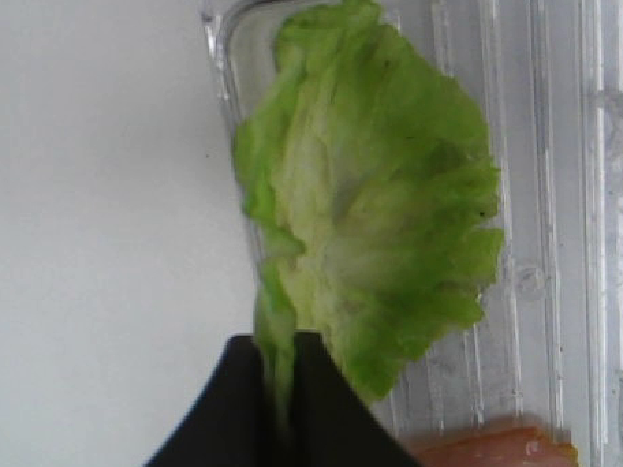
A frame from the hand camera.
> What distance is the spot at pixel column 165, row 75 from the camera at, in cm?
16.0 cm.
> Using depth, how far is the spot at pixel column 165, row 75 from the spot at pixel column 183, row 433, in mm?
100 mm.
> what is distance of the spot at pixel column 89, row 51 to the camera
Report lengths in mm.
157 mm.
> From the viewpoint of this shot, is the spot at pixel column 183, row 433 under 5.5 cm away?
No.
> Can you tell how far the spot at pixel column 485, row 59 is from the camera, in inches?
6.5 in.
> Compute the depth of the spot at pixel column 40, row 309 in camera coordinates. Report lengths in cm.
18.0 cm.
